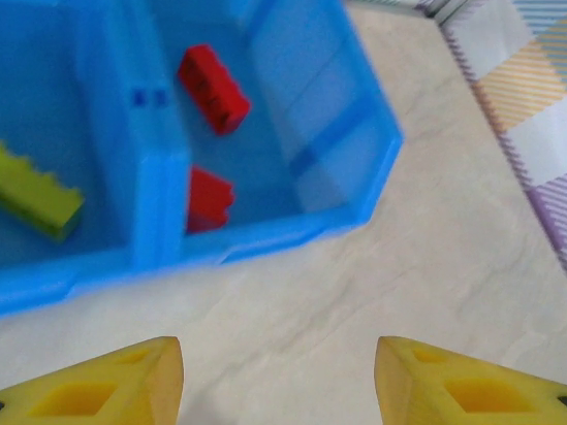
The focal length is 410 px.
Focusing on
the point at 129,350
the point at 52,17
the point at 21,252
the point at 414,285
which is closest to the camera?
the point at 129,350

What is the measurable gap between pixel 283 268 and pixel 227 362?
80 mm

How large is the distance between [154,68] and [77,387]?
153mm

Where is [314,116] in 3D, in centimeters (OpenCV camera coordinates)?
(2.4, -7.4, 31.1)

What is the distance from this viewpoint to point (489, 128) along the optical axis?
53.3cm

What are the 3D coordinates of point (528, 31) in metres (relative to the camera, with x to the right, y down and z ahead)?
(0.323, -0.239, 0.532)

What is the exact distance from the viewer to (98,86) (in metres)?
0.232

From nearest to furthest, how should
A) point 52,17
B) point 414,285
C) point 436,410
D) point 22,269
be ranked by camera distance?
point 436,410
point 22,269
point 52,17
point 414,285

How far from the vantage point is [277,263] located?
1.010 ft

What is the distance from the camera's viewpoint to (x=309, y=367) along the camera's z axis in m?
0.289

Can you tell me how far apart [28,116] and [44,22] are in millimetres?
82

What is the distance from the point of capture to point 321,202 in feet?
1.027

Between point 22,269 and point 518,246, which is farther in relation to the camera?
point 518,246

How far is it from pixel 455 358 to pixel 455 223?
378 millimetres

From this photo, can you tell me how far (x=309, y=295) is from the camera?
31.1 centimetres

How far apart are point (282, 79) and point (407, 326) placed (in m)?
0.232

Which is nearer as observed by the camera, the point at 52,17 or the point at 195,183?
the point at 195,183

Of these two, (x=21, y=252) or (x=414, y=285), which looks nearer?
(x=21, y=252)

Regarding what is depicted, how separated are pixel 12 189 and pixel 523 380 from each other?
234 mm

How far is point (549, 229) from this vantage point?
0.553 m

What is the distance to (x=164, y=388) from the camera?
0.262ft

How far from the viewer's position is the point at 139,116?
0.174 m

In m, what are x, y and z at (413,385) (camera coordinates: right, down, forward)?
(0.022, 0.030, 0.071)
